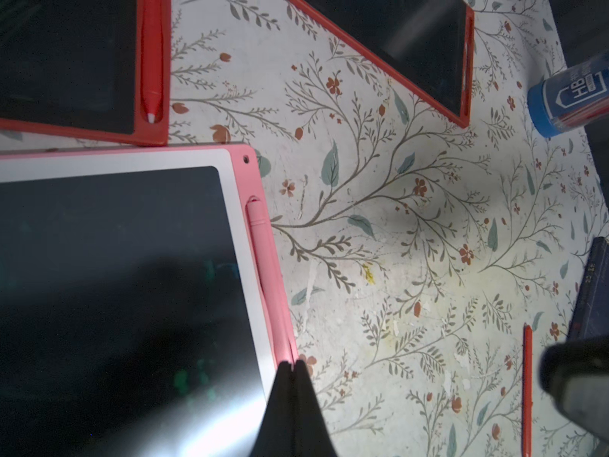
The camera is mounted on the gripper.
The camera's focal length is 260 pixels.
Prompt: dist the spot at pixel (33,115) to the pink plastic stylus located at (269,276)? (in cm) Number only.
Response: 12.6

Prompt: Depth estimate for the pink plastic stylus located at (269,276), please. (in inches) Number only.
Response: 5.7

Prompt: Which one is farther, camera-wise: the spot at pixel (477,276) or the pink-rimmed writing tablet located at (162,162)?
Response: spot at pixel (477,276)

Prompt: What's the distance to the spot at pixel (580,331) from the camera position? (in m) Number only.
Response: 0.309

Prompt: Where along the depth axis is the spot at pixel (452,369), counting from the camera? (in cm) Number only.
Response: 21.2

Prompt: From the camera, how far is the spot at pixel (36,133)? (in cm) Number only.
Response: 10.6

